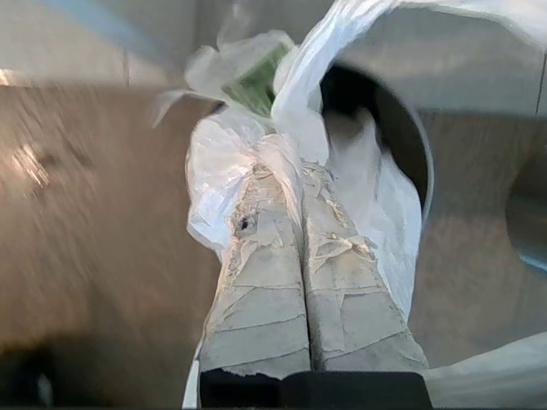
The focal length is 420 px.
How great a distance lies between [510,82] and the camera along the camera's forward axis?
0.648 metres

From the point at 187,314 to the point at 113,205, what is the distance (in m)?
0.215

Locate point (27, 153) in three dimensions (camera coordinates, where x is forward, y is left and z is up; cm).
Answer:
(64.3, 39.3, 8.2)

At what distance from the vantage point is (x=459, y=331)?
704mm

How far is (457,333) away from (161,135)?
57.7 cm

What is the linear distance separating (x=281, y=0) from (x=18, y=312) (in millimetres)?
662

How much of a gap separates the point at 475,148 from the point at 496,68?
124mm

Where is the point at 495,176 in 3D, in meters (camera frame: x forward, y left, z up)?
(0.668, -0.346, 0.045)

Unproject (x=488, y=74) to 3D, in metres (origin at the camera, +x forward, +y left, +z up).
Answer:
(0.646, -0.325, 0.199)

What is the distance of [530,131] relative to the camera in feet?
2.165

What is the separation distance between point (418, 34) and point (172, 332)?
0.611 metres

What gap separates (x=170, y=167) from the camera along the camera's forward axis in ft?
2.133

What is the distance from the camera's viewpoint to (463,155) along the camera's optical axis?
66.2cm

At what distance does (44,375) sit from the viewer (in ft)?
2.134

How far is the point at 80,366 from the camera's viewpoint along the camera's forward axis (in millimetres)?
703

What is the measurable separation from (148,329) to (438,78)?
0.611 m

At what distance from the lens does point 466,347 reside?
0.711 metres

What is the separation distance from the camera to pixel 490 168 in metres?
0.666
